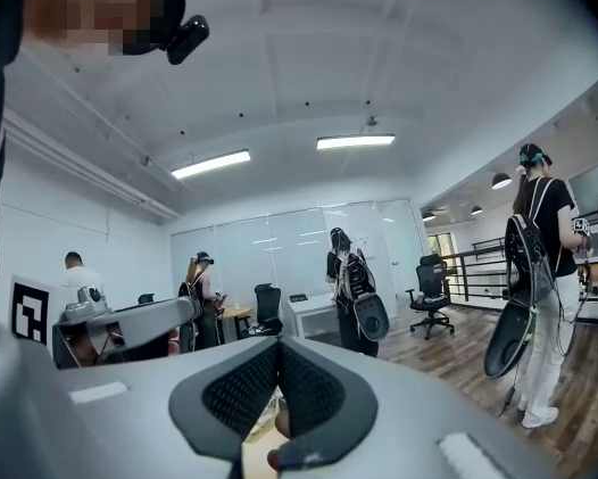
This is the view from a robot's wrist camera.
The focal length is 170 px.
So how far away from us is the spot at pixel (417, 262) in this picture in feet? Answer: That's 10.0 ft.
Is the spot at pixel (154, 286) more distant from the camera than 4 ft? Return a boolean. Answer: True
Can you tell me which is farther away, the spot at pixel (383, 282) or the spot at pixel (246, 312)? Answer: The spot at pixel (383, 282) is further.
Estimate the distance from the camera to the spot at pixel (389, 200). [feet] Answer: Roughly 10.6 ft from the viewpoint.
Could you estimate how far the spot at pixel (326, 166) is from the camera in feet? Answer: The spot at pixel (326, 166) sits about 11.0 ft away.
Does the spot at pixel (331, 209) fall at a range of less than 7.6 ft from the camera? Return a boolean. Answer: False
